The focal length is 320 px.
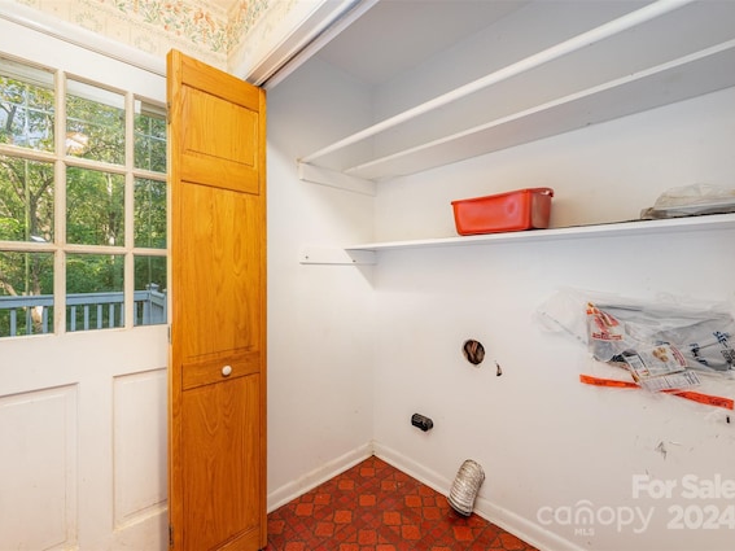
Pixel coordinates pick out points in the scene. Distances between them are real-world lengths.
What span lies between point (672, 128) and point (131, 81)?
207 cm

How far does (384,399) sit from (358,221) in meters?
1.23

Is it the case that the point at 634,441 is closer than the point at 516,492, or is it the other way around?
the point at 634,441

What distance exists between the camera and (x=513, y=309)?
160 cm

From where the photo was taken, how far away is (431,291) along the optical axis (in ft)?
6.30

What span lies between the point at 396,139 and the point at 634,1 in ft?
3.86

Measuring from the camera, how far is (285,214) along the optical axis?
5.71 feet

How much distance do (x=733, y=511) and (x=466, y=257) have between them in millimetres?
1290

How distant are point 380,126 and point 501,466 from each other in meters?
1.73

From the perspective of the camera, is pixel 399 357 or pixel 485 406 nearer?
pixel 485 406

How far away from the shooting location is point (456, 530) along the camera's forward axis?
1.57 m

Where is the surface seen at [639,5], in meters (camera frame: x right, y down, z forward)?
(1.07, -1.06, 1.31)

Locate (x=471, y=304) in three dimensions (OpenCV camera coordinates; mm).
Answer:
(553, 154, 1748)

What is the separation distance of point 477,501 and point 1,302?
2209 mm

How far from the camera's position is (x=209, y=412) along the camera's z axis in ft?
4.04

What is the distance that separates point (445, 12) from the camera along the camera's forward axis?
5.14 feet

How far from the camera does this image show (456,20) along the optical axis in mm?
1621

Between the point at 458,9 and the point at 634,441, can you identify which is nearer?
the point at 634,441

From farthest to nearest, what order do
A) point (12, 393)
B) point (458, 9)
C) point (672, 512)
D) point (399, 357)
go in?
point (399, 357)
point (458, 9)
point (672, 512)
point (12, 393)

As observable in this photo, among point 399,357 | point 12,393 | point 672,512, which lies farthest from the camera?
point 399,357

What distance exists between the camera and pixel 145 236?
4.31ft

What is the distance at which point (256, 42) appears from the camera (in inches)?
49.5

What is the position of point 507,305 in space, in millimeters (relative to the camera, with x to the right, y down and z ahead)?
(689, 148, 1618)
